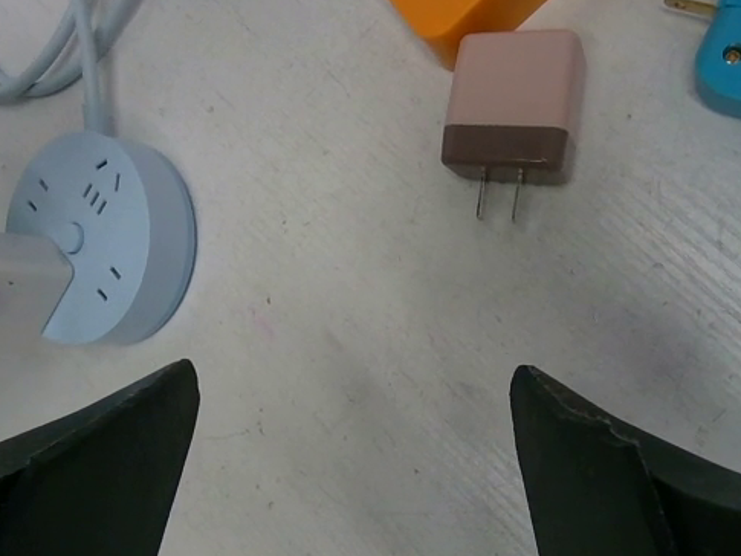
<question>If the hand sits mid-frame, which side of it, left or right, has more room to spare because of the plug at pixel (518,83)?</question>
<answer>left</answer>
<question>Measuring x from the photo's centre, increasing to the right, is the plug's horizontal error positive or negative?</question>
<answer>positive</answer>
